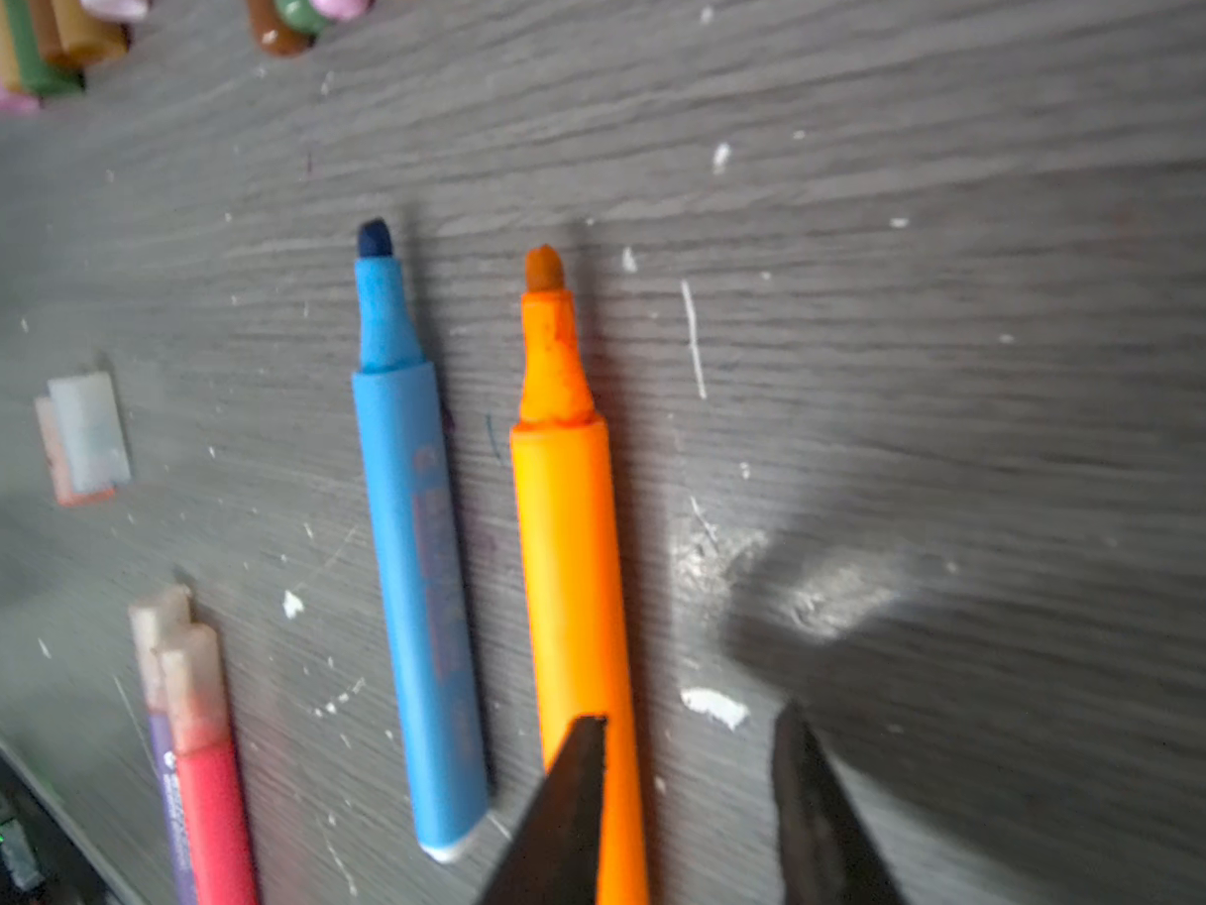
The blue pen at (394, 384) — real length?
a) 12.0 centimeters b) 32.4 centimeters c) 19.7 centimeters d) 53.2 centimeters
a)
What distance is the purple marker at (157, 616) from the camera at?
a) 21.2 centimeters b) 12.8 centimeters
a)
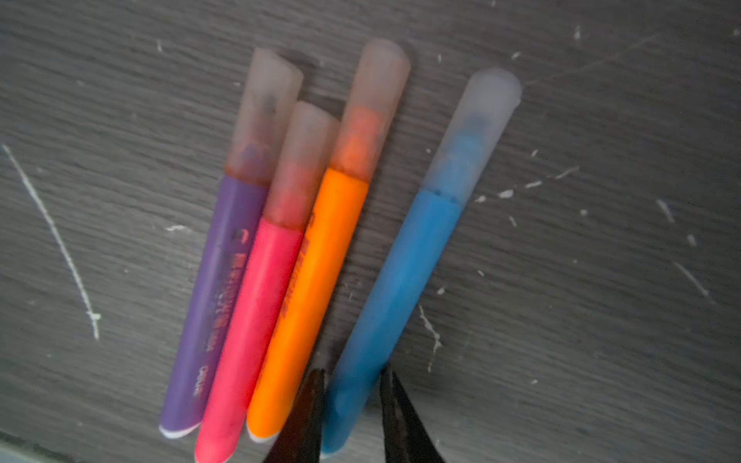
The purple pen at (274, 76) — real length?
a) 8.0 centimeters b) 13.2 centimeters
b)
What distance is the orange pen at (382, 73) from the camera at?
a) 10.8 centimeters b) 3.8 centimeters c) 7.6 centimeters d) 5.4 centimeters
c)
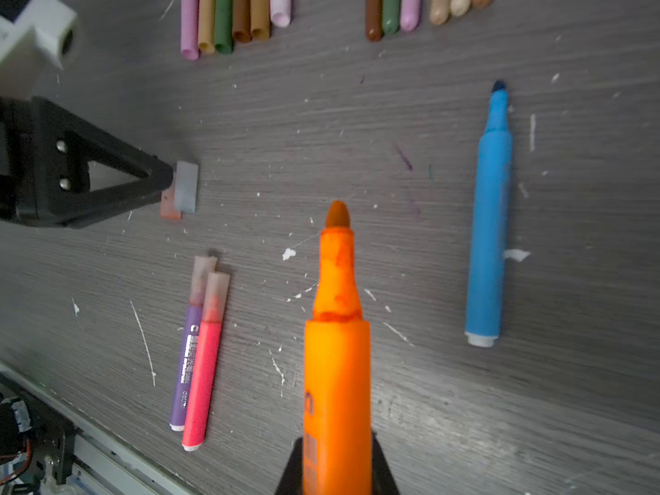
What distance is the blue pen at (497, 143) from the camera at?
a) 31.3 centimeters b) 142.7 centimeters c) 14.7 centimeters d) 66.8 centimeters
c)
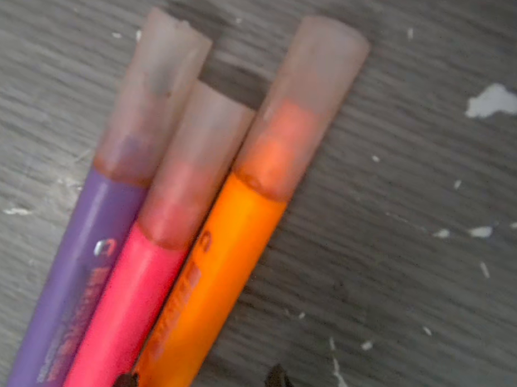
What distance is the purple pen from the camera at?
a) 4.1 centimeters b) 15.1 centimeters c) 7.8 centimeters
c)
